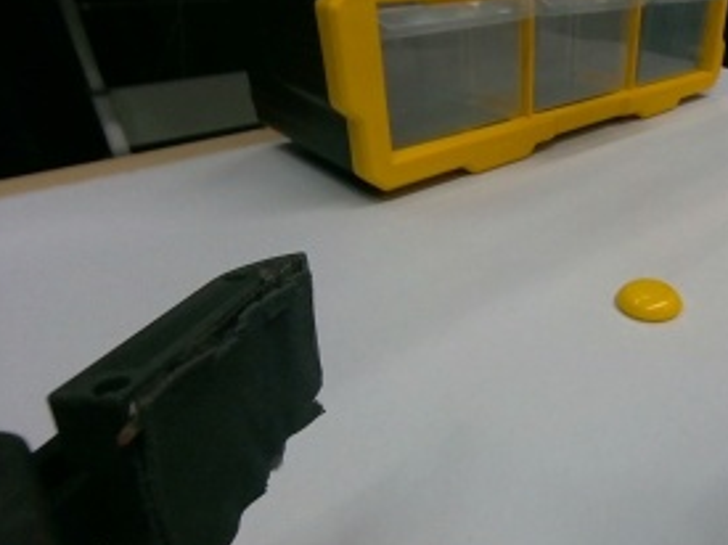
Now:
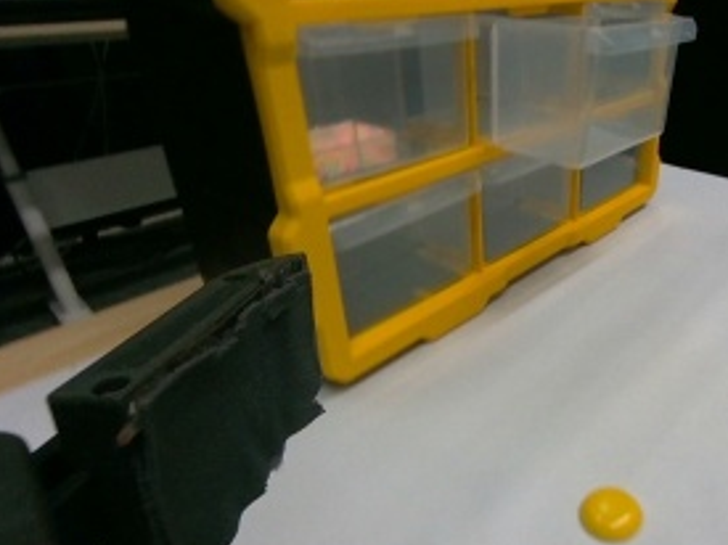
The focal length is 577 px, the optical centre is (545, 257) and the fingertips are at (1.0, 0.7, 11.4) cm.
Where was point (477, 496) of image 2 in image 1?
[510, 280]
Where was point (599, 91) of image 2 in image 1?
out of view
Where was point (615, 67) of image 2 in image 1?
out of view
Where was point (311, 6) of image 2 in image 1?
out of view
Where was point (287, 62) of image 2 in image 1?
out of view
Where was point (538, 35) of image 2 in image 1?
out of view
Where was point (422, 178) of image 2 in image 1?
out of view
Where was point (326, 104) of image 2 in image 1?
out of view
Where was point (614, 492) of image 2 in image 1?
[654, 283]
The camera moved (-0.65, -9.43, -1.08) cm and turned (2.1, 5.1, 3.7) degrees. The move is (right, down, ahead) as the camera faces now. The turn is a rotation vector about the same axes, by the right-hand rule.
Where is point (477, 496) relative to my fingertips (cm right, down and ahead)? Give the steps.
In image 1: (510, 280)
Lens distortion: small
With the camera's turn undone = (510, 280) rotated by (-2.1, -5.1, -3.7) degrees = (460, 305)
Disparity in y = 305 - 496 = -191 px
Pixels from centre = 305 - 257 = 48 px
Depth = (focal length × move down - pixels from centre × move ahead) / disparity = (577 × (-9.43) - 48 × (-1.08)) / (-191) = (-5441.11 - (-51.84)) / (-191) = -5389.27 / (-191) = 28.2 cm
Right of the camera = (x - centre x) × depth / focal length = (477 - 545) × 28.2 / 577 = -3.3 cm
Down from the camera = (y - centre y) × depth / focal length = (496 - 257) × 28.2 / 577 = 11.7 cm
From the fingertips = (right, down, depth) - fingertips = (-3.3, 11.7, 28.2) - (1.0, 0.7, 11.4) = (-4.3, 11.0, 16.8) cm
Between the fingers? no
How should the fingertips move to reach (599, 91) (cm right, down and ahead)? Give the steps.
In image 1: out of view, so can't triangulate
Depth by eye ≈ 33.1 cm
Right of the camera = (x - centre x) × depth / focal length = (599 - 545) × 33.1 / 577 = 3.1 cm
Down from the camera = (y - centre y) × depth / focal length = (91 - 257) × 33.1 / 577 = -9.5 cm
From the fingertips = (right, down, depth) - fingertips = (3.1, -9.5, 33.1) - (1.0, 0.7, 11.4) = (2.1, -10.2, 21.7) cm
Between the fingers? no
